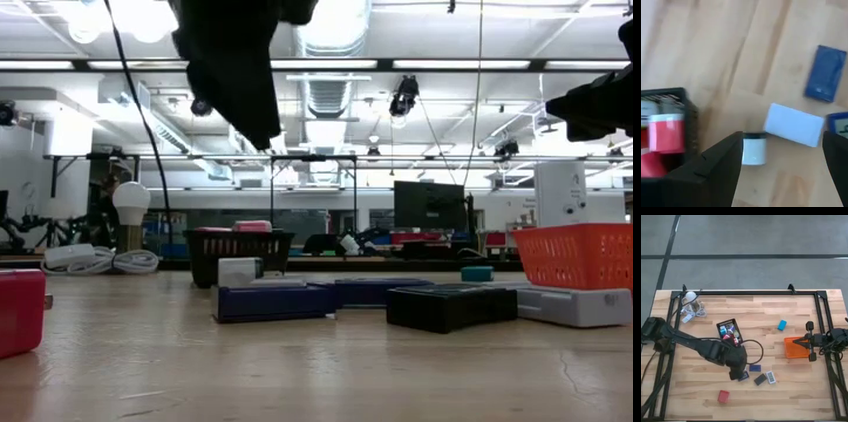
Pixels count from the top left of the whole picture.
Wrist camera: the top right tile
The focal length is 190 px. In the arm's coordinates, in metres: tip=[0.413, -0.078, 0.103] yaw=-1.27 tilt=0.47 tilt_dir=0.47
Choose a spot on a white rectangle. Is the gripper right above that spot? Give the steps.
White rectangle: at (794, 124)
Where the gripper would land: (784, 132)
Offset right in the image ~ 0.011 m
Offset up in the image ~ 0.008 m
Image right, in the arm's axes = (cos(yaw), sin(yaw)) = (cos(-1.27), sin(-1.27)) = (0.296, -0.955)
Image up, in the arm's axes = (-sin(yaw), cos(yaw)) = (0.955, 0.296)
Move = offset right * image right + offset up * image up = 0.011 * (0.296, -0.955) + 0.008 * (0.955, 0.296) = (0.011, -0.008) m
Target = tip + move = (0.413, -0.078) + (0.011, -0.008) = (0.424, -0.086) m
Length of the move = sqrt(0.011**2 + (-0.008)**2) = 0.014 m
Lined up (within 0.02 m)? 0.014 < 0.02, so yes
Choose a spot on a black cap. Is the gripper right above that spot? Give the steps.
Black cap: at (755, 135)
Where the gripper would land: (784, 132)
Offset right in the image ~ -0.032 m
Offset up in the image ~ -0.003 m
Image right, in the arm's axes = (cos(yaw), sin(yaw)) = (cos(-1.27), sin(-1.27)) = (0.296, -0.955)
Image up, in the arm's axes = (-sin(yaw), cos(yaw)) = (0.955, 0.296)
Move = offset right * image right + offset up * image up = -0.032 * (0.296, -0.955) + (-0.003) * (0.955, 0.296) = (-0.012, 0.030) m
Target = tip + move = (0.413, -0.078) + (-0.012, 0.030) = (0.401, -0.048) m
Length of the move = sqrt((-0.012)**2 + 0.030**2) = 0.032 m
Lined up (within 0.02 m)? 0.032 >= 0.02, so no
